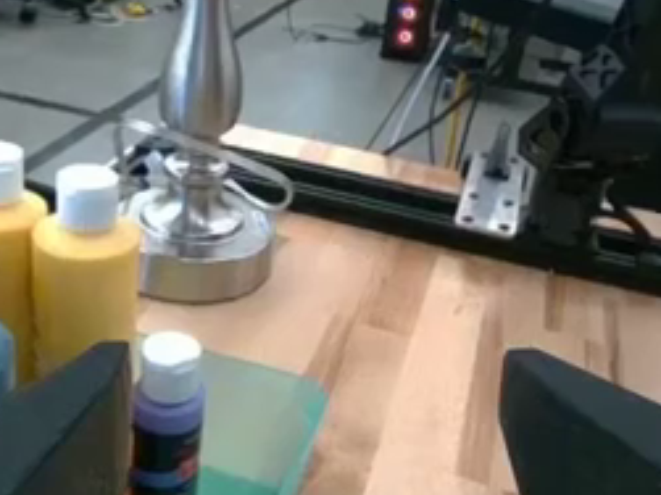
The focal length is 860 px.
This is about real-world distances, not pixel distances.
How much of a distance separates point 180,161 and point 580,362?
0.310 m

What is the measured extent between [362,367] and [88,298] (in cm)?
23.3

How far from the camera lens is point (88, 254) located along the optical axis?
1.189 feet

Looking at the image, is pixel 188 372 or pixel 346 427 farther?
pixel 346 427

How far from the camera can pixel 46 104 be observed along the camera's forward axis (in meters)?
3.133

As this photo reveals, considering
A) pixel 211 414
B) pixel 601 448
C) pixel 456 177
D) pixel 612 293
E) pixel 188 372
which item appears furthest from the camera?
pixel 456 177

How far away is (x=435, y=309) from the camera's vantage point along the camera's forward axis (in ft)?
2.090

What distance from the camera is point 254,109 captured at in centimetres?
335.6

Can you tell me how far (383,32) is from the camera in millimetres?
4160

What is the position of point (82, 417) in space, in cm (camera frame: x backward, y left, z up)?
(-8.3, 2.5, -1.7)

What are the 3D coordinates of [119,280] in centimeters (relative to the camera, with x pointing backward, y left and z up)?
(-37.6, 9.5, -1.5)

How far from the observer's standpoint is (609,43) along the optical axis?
2.078 ft

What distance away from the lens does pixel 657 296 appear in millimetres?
707

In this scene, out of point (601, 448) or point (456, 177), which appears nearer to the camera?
point (601, 448)

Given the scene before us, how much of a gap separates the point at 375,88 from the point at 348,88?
0.417 feet

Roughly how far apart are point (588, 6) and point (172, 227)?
0.663m

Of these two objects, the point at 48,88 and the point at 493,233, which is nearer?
the point at 493,233

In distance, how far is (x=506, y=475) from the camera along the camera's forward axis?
1.606 ft

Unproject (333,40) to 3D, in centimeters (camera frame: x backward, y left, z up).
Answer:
(-436.9, -0.2, 105.7)

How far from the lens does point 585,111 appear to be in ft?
2.108

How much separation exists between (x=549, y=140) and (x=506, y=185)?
10.8 cm

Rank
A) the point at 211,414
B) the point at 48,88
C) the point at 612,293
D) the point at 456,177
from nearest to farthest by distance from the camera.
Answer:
the point at 211,414, the point at 612,293, the point at 456,177, the point at 48,88

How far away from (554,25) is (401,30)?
308.1 cm
